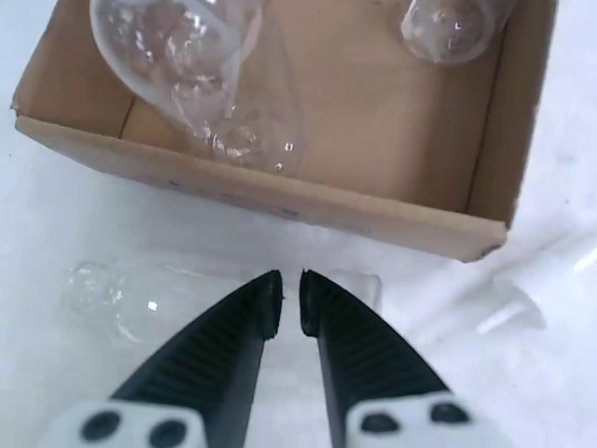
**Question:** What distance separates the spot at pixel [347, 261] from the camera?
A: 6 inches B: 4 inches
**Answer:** A

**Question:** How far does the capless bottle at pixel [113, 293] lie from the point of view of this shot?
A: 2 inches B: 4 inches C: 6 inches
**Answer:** C

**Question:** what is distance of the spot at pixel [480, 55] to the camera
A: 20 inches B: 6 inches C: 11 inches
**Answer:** B

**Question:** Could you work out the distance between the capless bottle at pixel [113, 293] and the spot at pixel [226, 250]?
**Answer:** 2 inches

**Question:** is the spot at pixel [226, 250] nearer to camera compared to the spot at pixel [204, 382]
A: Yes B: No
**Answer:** B

